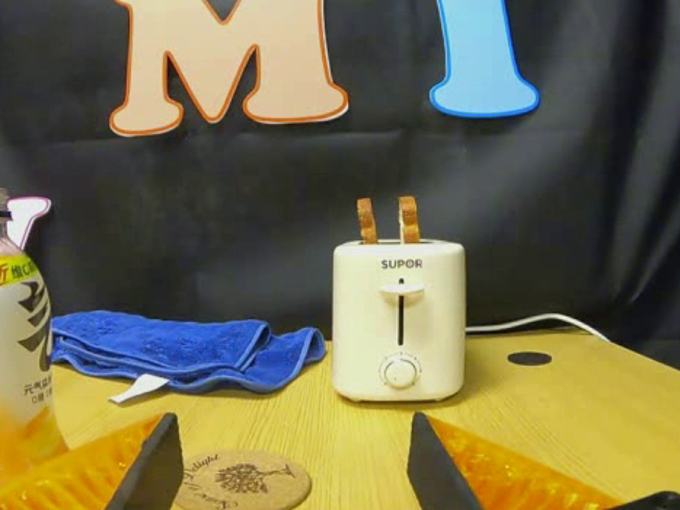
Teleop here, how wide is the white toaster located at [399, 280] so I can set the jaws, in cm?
12.7
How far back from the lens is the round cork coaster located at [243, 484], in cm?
27.2
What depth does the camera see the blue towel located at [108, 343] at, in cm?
51.5
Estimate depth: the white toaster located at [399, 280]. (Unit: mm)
415
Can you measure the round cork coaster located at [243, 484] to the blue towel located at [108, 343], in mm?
316
